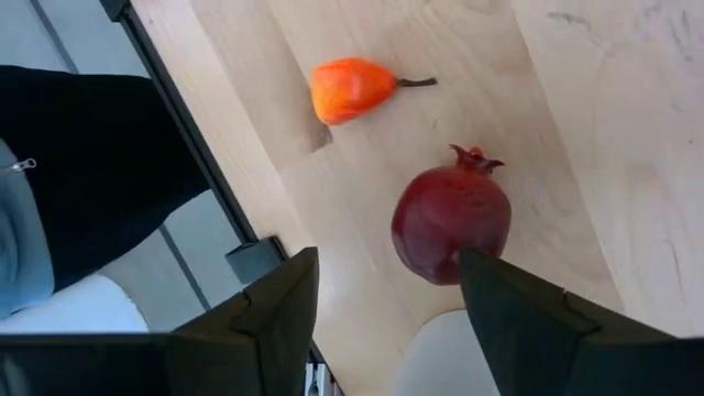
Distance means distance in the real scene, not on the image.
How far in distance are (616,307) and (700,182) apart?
5.6 cm

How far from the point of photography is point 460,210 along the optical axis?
12.1 centimetres

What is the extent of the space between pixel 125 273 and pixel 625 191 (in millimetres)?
2331

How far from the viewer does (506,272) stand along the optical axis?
84mm

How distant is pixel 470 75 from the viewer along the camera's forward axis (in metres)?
0.135

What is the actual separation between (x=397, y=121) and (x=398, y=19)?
0.041 meters

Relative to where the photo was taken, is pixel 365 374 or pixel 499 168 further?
pixel 365 374

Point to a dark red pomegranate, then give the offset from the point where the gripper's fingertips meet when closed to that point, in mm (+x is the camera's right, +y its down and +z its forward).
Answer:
(451, 221), offset (23, -11, 12)

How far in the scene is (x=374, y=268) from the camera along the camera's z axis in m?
0.196

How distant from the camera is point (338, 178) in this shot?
0.185m

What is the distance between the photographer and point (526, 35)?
0.122 m

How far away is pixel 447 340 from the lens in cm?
17.0

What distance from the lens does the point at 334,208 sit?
19.3cm

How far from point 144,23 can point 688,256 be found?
0.945 ft

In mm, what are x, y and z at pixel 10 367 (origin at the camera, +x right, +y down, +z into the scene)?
(-34, 17, 35)

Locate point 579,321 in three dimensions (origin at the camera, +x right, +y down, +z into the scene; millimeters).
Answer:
(39, 21, 61)

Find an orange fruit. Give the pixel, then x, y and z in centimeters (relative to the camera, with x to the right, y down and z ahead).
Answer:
(343,89), at (-0.4, -4.3, 13.7)

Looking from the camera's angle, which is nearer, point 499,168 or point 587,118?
point 587,118

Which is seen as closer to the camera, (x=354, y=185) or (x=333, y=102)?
(x=333, y=102)
